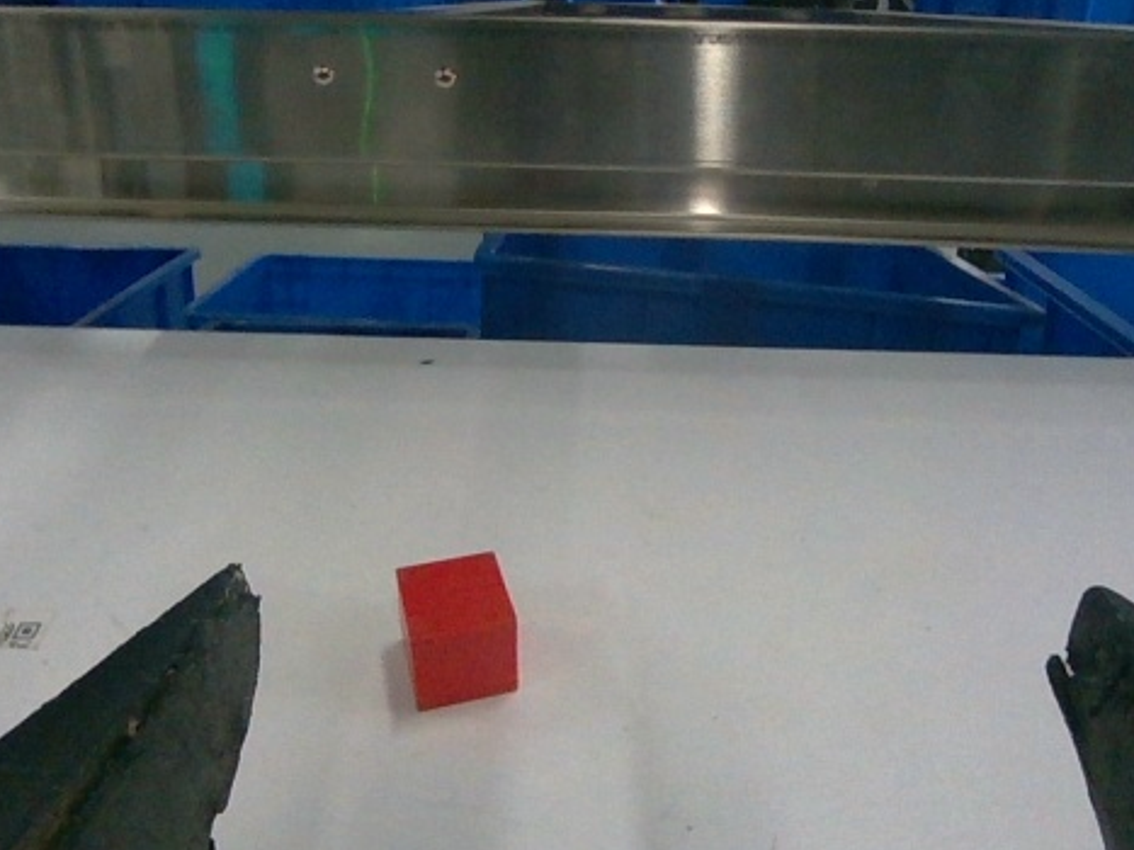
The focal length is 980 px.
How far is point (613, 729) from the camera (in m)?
0.32
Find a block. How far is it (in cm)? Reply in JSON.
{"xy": [460, 627], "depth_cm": 31.7}
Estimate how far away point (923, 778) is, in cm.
31.1
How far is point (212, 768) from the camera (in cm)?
8.9
